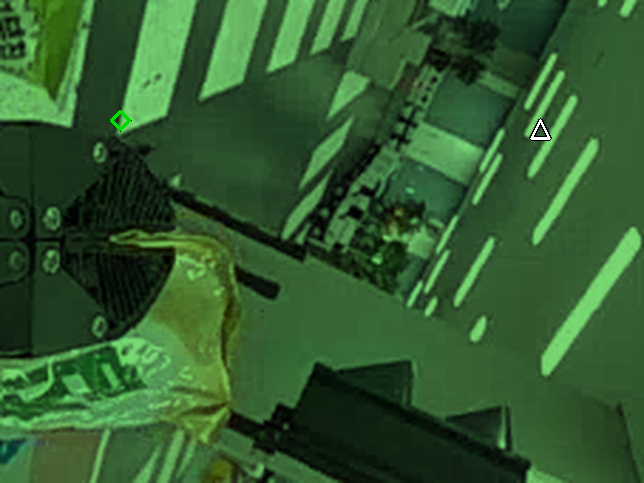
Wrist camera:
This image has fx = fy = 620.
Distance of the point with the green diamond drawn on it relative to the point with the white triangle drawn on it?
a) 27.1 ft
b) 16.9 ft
a) 27.1 ft
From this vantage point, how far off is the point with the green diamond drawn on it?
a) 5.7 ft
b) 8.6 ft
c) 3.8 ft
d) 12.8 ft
b) 8.6 ft
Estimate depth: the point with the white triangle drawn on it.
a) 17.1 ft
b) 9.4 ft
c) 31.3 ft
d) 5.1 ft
c) 31.3 ft
